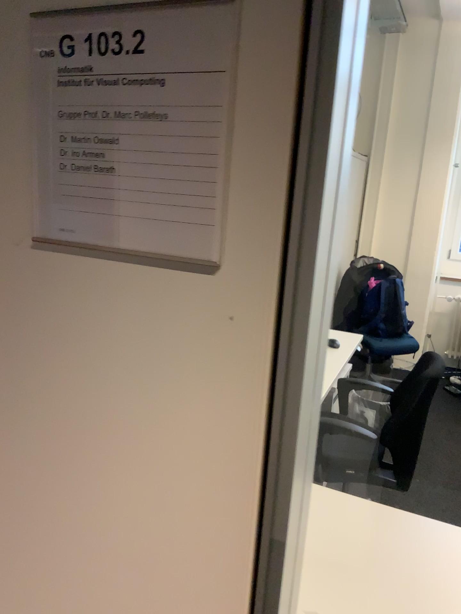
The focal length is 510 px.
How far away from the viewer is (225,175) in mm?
436

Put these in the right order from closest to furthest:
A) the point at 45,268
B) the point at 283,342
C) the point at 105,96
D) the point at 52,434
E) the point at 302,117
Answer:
1. the point at 302,117
2. the point at 283,342
3. the point at 105,96
4. the point at 45,268
5. the point at 52,434

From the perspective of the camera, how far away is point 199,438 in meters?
0.49

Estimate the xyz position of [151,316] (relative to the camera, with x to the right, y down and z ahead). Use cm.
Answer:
(-7, 2, 49)

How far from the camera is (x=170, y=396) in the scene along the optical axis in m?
0.50

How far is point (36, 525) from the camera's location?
612 millimetres

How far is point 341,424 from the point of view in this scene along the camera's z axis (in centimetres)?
208

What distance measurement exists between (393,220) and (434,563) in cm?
370

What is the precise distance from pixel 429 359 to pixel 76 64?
83cm

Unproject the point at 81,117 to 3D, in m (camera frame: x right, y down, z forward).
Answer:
(-0.14, -0.17, 0.49)

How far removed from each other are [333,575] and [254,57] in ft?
3.68

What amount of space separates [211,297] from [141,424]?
157 mm

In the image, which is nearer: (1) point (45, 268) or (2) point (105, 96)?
(2) point (105, 96)

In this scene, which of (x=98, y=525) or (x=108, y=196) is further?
(x=98, y=525)

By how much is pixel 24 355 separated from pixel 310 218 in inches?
14.1

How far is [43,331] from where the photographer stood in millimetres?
554

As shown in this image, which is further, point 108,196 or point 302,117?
point 108,196

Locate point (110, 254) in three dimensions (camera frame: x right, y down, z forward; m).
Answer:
(-0.12, -0.05, 0.50)

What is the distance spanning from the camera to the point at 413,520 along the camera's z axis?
1.35 metres

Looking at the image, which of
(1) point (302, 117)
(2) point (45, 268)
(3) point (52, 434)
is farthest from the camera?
(3) point (52, 434)

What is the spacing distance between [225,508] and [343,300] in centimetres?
153

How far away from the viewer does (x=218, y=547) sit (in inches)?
20.0

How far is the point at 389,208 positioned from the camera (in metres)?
4.53
